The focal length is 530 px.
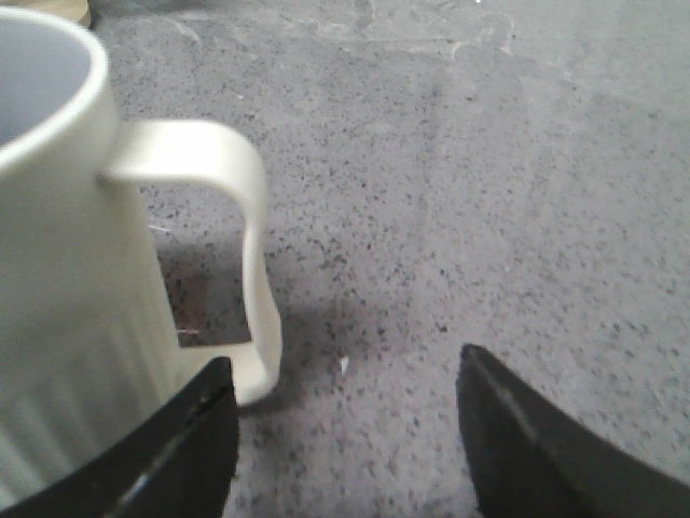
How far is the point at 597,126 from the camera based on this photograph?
27.2 centimetres

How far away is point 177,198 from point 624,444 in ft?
0.589

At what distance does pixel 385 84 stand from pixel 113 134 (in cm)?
23.2

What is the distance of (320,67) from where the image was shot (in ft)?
1.046

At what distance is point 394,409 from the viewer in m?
0.150

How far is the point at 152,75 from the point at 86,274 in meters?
0.247

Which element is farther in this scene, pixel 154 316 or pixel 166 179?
pixel 154 316

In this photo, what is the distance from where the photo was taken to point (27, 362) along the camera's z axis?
88 millimetres

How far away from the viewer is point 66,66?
106 mm

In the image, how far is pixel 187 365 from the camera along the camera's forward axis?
14.9 centimetres

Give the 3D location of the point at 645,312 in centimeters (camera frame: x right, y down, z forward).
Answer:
(10.2, 2.2, 18.0)

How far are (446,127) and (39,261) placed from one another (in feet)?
0.726

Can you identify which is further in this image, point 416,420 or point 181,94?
point 181,94

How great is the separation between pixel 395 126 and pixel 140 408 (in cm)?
19.0

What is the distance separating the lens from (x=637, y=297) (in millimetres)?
185

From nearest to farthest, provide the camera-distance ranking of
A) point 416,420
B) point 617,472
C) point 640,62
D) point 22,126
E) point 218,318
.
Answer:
point 617,472, point 22,126, point 416,420, point 218,318, point 640,62

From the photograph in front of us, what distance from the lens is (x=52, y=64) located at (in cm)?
10.8

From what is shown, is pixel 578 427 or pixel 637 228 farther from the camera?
pixel 637 228

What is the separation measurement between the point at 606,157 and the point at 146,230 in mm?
220

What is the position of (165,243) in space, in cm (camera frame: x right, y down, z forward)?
(-6.6, -0.1, 20.0)

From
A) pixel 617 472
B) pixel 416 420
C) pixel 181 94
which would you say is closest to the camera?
pixel 617 472

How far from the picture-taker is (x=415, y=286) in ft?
0.610

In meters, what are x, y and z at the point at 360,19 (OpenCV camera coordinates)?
(0.013, -0.161, 0.379)
